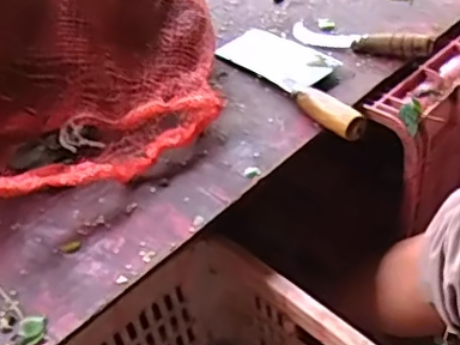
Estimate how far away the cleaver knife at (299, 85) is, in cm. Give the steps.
Opposite edges: (228, 42), (362, 133)
Physical size parallel to the image plane ≈ 19.1 cm
Size in the image = √((362 − 228)² + (133 − 42)²) = 162 px
Focal length ≈ 680 px
Distance = focal length × physical size / size in the image = 680 × 19.1 / 162 = 80.2 cm
